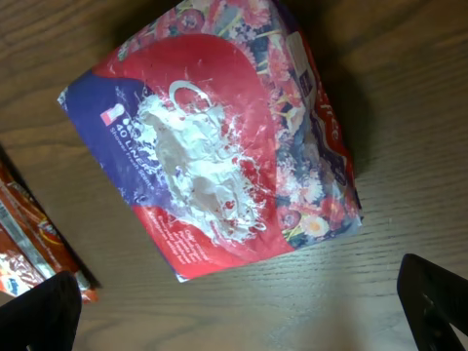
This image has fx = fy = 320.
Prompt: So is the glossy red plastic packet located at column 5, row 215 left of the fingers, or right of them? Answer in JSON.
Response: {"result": "left"}

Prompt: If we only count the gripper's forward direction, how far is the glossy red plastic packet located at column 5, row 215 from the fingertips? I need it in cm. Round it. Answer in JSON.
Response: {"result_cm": 14}

